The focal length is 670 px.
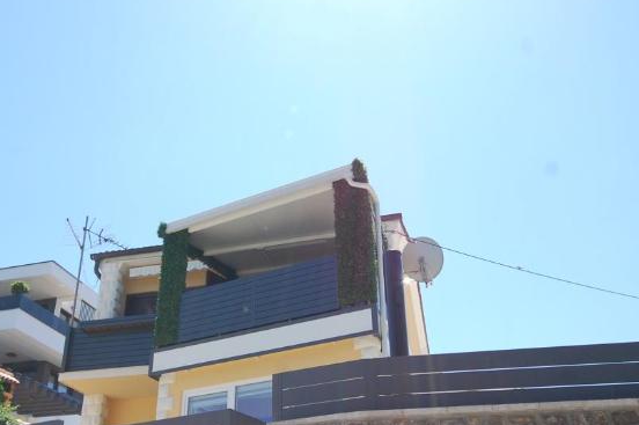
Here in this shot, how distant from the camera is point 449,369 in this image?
8.42 meters

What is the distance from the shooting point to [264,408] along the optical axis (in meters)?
13.4

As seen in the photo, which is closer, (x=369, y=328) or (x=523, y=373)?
(x=523, y=373)

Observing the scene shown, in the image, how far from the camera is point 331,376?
29.4ft

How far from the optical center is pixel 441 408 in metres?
8.19

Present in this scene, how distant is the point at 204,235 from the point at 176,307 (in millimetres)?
2101

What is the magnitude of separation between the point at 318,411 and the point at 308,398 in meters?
0.25

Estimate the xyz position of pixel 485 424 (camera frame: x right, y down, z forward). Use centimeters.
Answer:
(194, 251, 801)

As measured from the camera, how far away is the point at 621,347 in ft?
26.4

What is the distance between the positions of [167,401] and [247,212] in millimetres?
4698

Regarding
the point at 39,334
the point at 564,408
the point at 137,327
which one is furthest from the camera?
the point at 39,334

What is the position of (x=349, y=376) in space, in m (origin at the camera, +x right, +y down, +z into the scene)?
(0.38, 2.18, 8.85)

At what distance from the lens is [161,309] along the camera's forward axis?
1570 centimetres

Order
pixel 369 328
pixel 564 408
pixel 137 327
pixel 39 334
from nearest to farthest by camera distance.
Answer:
pixel 564 408 → pixel 369 328 → pixel 137 327 → pixel 39 334

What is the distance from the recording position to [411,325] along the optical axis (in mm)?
18340

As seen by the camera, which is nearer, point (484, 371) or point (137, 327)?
point (484, 371)

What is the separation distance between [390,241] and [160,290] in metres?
5.78

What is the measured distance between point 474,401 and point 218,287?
8436 mm

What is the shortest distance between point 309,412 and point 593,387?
344 centimetres

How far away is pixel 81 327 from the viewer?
55.9 ft

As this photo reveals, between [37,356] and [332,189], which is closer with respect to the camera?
[332,189]

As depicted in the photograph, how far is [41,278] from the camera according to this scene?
1332 inches

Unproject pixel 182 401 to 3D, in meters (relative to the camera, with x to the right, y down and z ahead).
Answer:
(-3.08, 4.24, 14.68)
